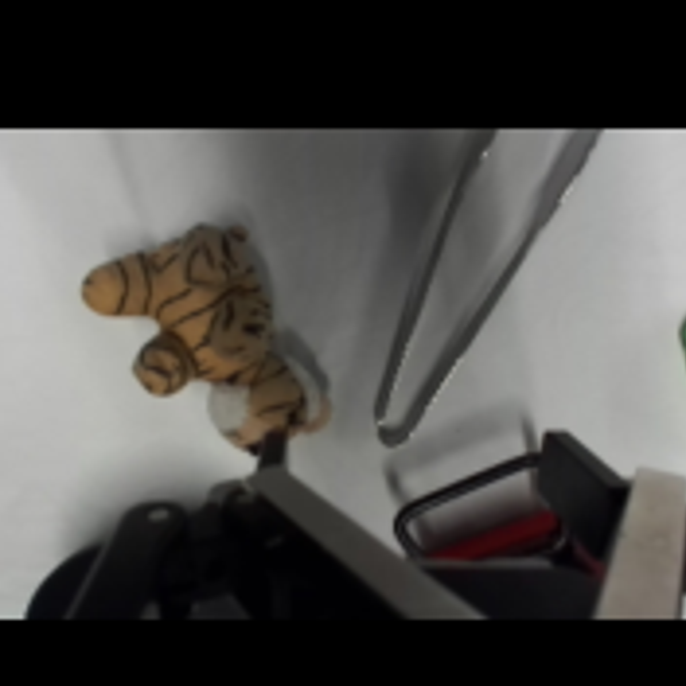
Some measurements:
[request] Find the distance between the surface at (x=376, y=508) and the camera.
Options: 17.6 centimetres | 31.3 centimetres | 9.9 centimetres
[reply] 31.3 centimetres
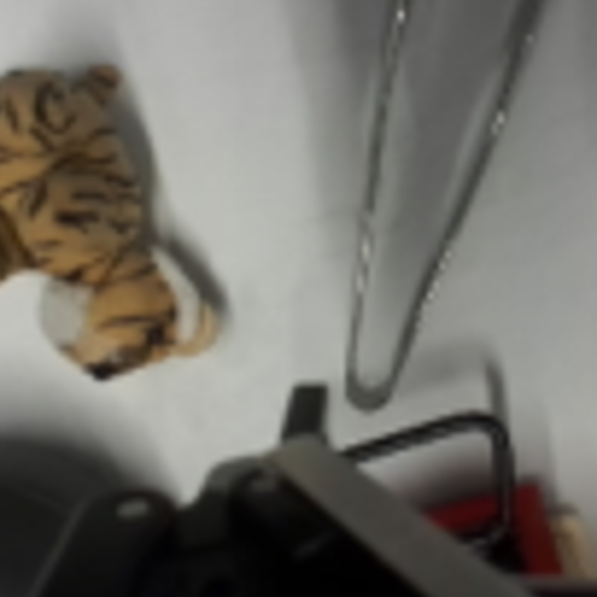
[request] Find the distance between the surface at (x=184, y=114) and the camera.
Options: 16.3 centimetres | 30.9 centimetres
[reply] 30.9 centimetres
